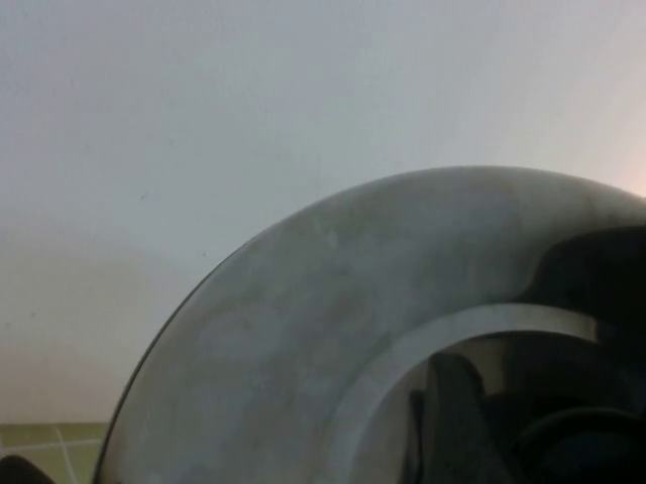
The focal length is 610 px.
The estimated distance from the surface at 296,63 to the surface at 52,408 is 12.3 inches.
The estimated distance from the surface at 110,352 to the surface at 518,87 is 16.2 inches.
The estimated distance from the surface at 524,132 to the surface at 605,35 is 4.4 inches.
Comparing the surface at 110,352 and the surface at 518,87, the smaller distance from the camera belongs to the surface at 110,352.
Judging by eye, the surface at 321,170 is 18.4 inches from the camera.
From the viewpoint of this photo, the surface at 605,35 is 22.6 inches away.
Seen from the camera, the surface at 296,63 lies at a depth of 15.4 inches.
